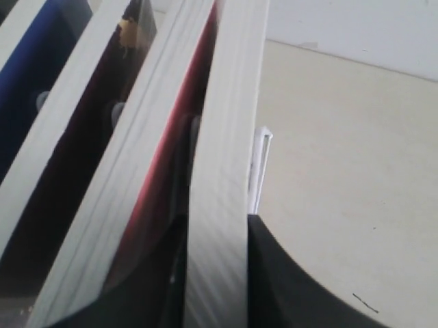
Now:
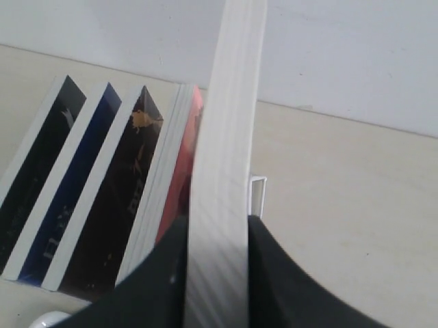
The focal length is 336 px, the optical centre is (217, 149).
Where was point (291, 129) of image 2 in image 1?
[289, 72]
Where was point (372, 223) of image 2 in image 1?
[381, 192]
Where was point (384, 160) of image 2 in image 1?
[402, 115]
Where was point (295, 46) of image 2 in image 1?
out of view
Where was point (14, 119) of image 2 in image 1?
out of view
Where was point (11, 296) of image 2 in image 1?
out of view
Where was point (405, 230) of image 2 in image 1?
[421, 202]
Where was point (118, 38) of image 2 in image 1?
out of view
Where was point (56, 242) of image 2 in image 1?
out of view
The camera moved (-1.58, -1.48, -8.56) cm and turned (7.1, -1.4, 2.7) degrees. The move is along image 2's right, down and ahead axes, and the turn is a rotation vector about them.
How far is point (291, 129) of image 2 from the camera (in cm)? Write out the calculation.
In image 1: (289, 72)
Lens distortion: small
Without the rotation = (289, 72) rotated by (-7.1, 1.4, -2.7) degrees = (293, 111)
Disparity in y = 111 − 129 = -18 px
Pixels from centre = 111 − 149 = -38 px
Depth = (focal length × move down − pixels from centre × move ahead) ÷ disparity = (336 × (-1.48) − (-38) × (-8.56)) ÷ (-18) = (-497.28 − 325.28) ÷ (-18) = -822.56 ÷ (-18) = 45.7 cm
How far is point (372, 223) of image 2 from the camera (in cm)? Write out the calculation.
In image 1: (381, 192)
Lens distortion: small
Without the rotation = (381, 192) rotated by (-7.1, 1.4, -2.7) degrees = (398, 228)
Disparity in x = 398 − 372 = 26 px
Pixels from centre = 398 − 217 = 181 px
Depth = (focal length × move right − pixels from centre × move ahead) ÷ disparity = (336 × (-1.58) − 181 × (-8.56)) ÷ 26 = (-530.88 − (-1549.36)) ÷ 26 = 1018.48 ÷ 26 = 39.2 cm
